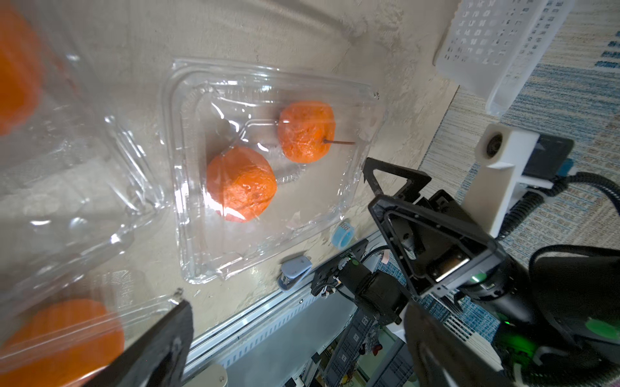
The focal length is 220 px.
Question: I want to touch the white basket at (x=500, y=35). How should I move, in my own frame, in cm?
Answer: 26.2cm right, then 12.7cm up, then 27.3cm forward

Question: image from the wrist: is it up or down to get on the orange at (x=242, y=186)
Answer: up

Question: Would the hand remain short of the orange at (x=242, y=186) following a 20cm forward move along its axis? True or false?
Answer: false

Question: Relative to the TCP, is the orange at (x=242, y=186) off to the right? True or false?
Answer: false

